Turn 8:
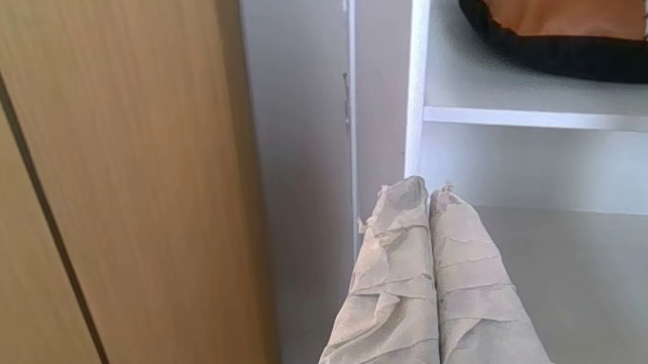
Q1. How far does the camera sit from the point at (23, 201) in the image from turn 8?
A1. approx. 48.0 cm

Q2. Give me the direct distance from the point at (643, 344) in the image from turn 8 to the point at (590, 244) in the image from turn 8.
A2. approx. 25.6 cm

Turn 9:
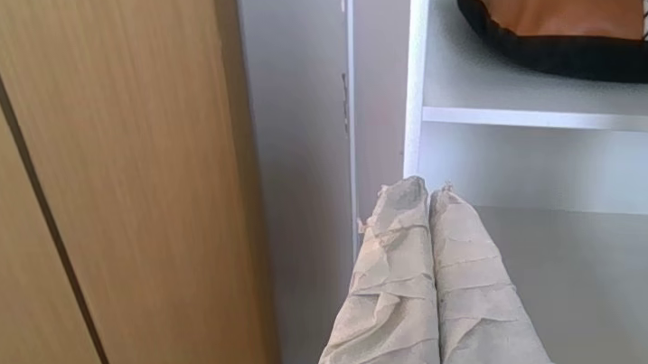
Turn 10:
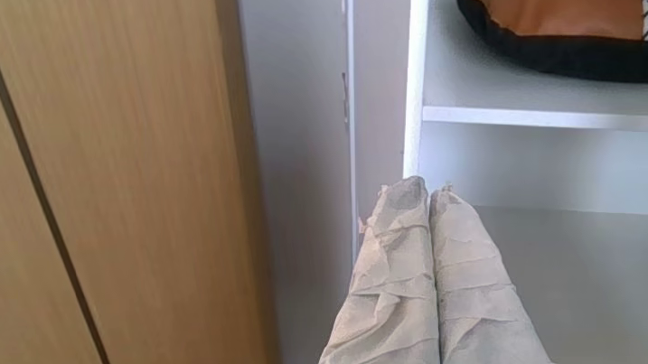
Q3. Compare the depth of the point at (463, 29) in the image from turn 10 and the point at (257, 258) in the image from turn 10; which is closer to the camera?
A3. the point at (257, 258) in the image from turn 10

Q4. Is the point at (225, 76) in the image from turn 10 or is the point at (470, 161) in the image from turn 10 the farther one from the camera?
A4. the point at (470, 161) in the image from turn 10

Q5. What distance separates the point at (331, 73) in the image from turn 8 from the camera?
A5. approx. 50.8 cm

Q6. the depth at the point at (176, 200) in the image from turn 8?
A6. approx. 46.4 cm

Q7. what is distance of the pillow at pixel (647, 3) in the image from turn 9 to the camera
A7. approx. 62.6 cm

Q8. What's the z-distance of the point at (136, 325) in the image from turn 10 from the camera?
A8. approx. 55.2 cm

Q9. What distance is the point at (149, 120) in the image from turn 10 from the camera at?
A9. approx. 43.1 cm

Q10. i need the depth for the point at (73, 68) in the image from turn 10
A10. approx. 41.4 cm

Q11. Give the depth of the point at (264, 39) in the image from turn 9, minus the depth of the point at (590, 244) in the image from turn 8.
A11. -61.4 cm

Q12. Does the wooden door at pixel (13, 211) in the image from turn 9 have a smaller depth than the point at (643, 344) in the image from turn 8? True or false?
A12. true

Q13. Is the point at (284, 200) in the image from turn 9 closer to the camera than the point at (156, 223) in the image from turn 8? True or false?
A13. false

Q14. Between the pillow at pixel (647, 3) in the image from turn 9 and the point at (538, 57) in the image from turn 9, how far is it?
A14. approx. 12.9 cm

